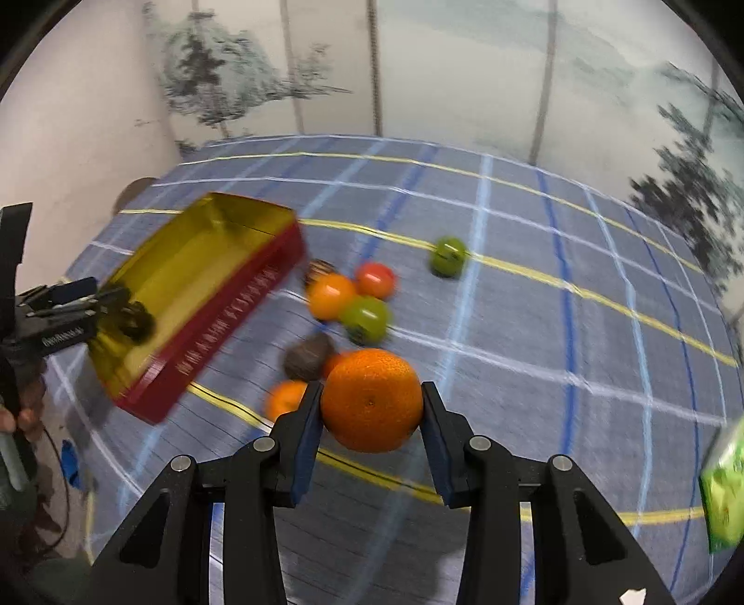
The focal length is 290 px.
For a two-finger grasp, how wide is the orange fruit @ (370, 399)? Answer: 3.9 centimetres
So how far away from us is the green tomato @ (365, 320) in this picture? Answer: 19.9 centimetres
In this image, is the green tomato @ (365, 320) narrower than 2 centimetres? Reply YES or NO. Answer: NO
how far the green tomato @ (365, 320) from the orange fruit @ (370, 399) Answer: 10.8 centimetres
